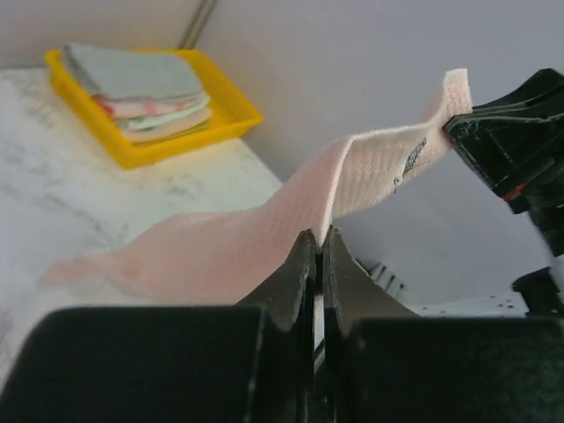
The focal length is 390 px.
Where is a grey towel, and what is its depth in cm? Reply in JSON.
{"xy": [109, 74], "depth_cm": 68.1}
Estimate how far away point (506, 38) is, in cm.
69.5
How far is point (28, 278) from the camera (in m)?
0.472
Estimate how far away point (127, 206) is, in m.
0.621
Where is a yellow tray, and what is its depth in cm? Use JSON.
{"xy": [235, 115], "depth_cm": 94.1}
